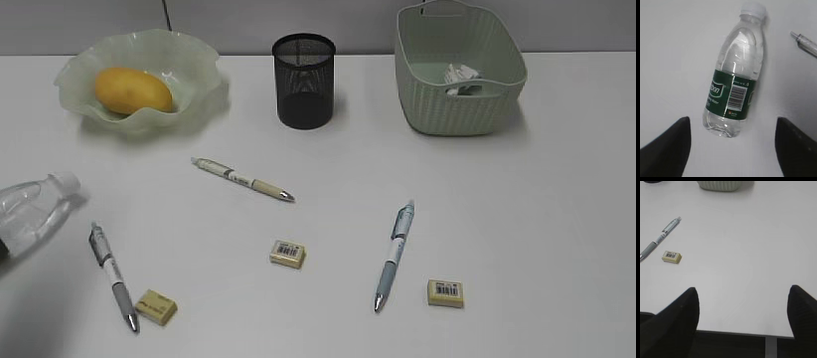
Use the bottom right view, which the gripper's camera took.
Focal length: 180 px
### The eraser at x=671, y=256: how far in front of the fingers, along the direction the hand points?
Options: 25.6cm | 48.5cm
25.6cm

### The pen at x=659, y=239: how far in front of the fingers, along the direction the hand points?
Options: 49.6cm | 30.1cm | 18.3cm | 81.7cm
30.1cm

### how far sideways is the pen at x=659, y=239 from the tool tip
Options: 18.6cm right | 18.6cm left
18.6cm left

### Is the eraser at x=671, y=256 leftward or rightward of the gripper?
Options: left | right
left

